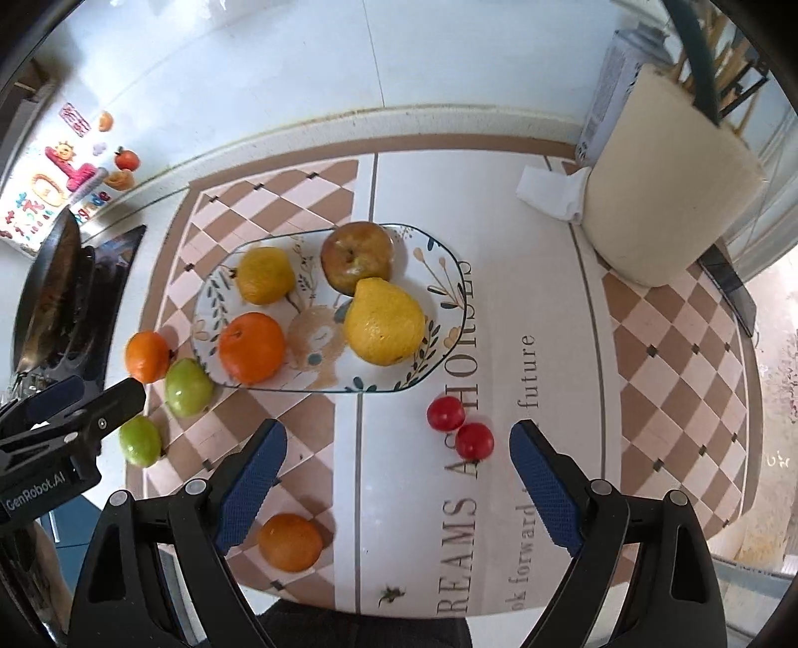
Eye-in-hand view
Is the flower-patterned oval plate or is the orange at x=253, y=340 the farther one from the camera?
Answer:
the flower-patterned oval plate
Width of the lemon at x=383, y=325 greater than 100 mm?
Answer:
nope
Camera-to-lemon at x=383, y=325 range? In millimetres, please.
Answer:
214 mm
